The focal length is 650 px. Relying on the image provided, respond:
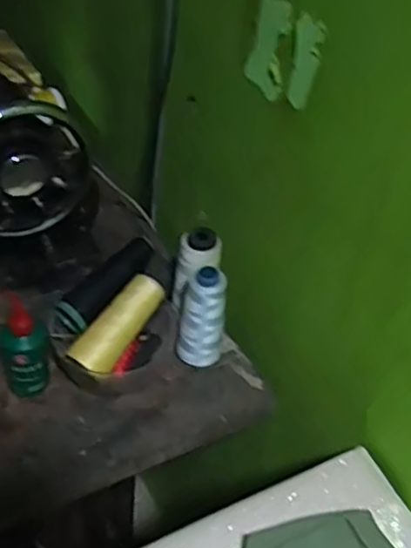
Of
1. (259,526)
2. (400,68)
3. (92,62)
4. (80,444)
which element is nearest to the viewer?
(400,68)

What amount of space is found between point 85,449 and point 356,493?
9.52 inches

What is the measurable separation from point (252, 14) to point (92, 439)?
40.5 centimetres

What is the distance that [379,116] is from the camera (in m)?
0.492

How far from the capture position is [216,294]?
0.602 meters

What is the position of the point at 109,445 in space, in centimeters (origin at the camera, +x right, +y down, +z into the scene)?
(-8.9, 15.8, 59.2)

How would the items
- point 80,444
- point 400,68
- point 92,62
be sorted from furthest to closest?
point 92,62 → point 80,444 → point 400,68

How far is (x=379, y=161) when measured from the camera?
0.498 m

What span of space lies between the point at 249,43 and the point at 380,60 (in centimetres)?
15.3

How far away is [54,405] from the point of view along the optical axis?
61.4 centimetres

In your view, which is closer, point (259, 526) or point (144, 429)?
point (259, 526)

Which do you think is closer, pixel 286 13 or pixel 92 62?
pixel 286 13

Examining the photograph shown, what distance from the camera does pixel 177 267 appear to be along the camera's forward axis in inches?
26.05

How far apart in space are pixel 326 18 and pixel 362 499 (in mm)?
391

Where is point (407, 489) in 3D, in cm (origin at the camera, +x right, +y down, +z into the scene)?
(17.3, 18.5, 56.4)

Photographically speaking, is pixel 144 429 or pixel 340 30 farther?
pixel 144 429

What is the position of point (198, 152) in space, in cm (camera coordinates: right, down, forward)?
(-0.8, -13.8, 74.5)

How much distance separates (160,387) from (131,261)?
0.128 m

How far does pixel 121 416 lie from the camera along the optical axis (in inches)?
24.14

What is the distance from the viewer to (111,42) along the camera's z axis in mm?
1179

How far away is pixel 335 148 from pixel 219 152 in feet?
0.650

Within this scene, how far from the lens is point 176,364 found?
655 mm

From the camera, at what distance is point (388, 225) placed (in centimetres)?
50.3
